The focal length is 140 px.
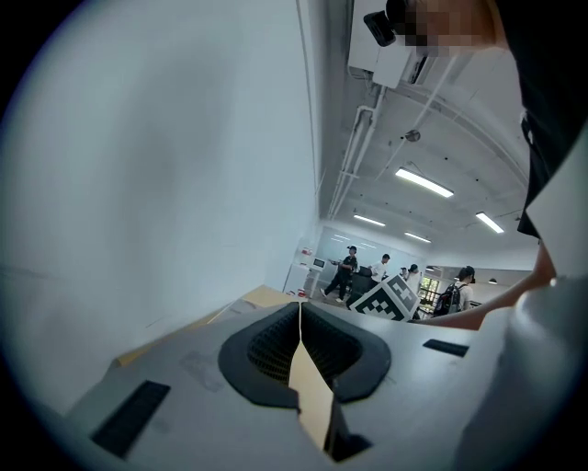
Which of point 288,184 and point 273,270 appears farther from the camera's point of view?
point 273,270

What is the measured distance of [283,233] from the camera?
1222mm

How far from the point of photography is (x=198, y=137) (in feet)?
0.813

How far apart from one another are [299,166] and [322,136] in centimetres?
95.6

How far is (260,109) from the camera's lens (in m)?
0.397

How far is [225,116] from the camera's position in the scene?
0.286 metres

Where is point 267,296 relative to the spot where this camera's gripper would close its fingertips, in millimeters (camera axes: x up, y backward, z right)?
(-349, -756, -198)

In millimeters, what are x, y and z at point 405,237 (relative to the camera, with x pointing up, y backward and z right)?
(-74, -4463, 4096)

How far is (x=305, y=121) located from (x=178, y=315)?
126.4cm

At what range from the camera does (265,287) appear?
3.347ft

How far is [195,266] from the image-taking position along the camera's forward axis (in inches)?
14.47

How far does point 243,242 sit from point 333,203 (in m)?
3.740

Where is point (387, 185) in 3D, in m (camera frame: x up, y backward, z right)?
(1.459, -3.481, 2.613)

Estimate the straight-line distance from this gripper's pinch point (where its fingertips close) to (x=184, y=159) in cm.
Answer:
36.6

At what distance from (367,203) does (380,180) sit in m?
1.469

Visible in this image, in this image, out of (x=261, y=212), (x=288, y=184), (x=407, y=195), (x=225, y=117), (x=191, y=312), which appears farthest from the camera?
(x=407, y=195)

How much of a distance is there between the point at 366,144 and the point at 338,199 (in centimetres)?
217.9

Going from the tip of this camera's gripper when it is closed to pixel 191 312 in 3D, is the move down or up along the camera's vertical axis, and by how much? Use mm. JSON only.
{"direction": "down", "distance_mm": 209}

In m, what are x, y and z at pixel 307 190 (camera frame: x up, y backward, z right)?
(0.550, -1.653, 0.130)

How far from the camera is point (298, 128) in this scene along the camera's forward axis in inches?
30.19

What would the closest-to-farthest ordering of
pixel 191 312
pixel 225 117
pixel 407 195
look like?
pixel 225 117, pixel 191 312, pixel 407 195

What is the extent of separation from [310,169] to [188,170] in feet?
4.499

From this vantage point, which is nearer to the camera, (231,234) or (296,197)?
(231,234)

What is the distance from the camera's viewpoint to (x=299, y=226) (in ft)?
6.256

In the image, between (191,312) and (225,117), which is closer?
(225,117)

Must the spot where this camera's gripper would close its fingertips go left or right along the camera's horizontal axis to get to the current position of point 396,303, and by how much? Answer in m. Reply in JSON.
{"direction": "right", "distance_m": 0.126}

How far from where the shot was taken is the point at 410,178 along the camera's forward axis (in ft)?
6.120
